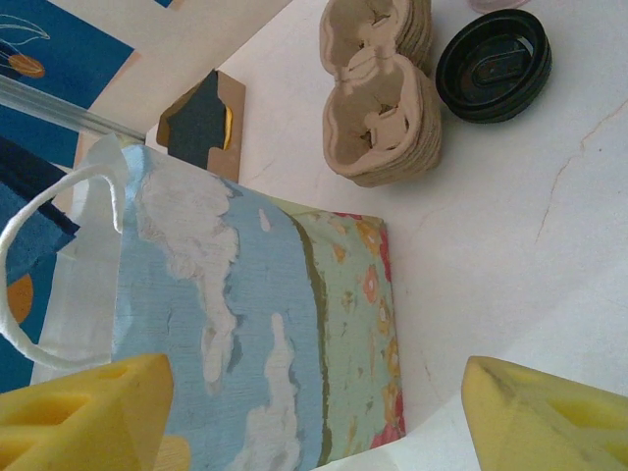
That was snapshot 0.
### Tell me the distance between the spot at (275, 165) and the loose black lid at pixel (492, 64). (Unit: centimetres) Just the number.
31.9

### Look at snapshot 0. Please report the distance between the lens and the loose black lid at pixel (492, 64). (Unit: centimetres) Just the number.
33.7

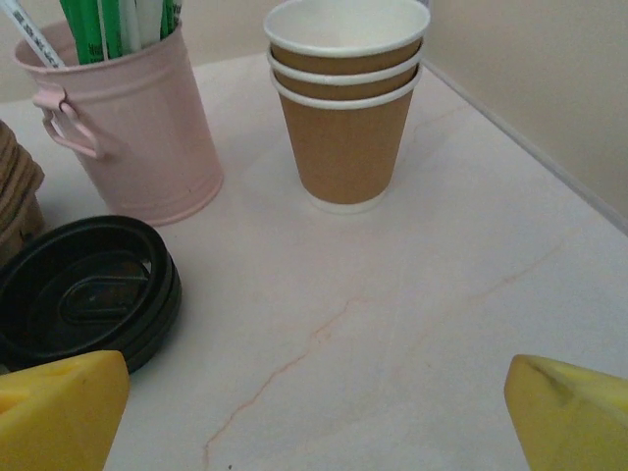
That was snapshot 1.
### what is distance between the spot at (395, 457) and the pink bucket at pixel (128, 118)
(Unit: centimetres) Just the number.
22.1

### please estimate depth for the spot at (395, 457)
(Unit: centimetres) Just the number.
16.7

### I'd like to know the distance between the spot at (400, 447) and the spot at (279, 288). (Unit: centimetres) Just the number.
10.5

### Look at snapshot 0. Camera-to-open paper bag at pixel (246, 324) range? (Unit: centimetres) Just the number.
22.2

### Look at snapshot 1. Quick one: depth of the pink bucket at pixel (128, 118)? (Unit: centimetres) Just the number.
21.7

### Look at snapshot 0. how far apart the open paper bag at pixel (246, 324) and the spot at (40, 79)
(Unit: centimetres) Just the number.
88.2

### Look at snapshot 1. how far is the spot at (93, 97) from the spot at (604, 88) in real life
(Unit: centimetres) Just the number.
36.0

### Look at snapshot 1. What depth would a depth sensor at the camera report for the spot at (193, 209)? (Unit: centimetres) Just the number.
27.7

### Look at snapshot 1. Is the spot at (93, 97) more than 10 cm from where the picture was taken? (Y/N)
Y

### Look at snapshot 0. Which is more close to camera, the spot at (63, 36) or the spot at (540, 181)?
spot at (540, 181)

